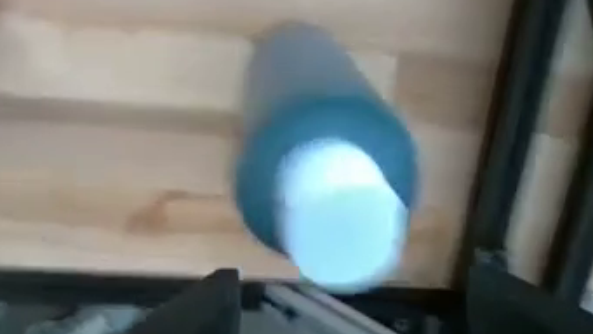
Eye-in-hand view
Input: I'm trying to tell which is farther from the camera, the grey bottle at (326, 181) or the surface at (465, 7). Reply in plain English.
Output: That would be the surface at (465, 7).
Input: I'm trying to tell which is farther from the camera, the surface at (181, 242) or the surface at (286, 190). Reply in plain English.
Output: That would be the surface at (181, 242).
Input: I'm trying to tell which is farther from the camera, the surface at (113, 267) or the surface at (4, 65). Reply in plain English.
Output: That would be the surface at (113, 267).
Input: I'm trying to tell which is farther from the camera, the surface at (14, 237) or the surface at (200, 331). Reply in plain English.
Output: That would be the surface at (14, 237).
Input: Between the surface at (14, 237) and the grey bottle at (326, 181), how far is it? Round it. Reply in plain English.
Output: approx 23cm
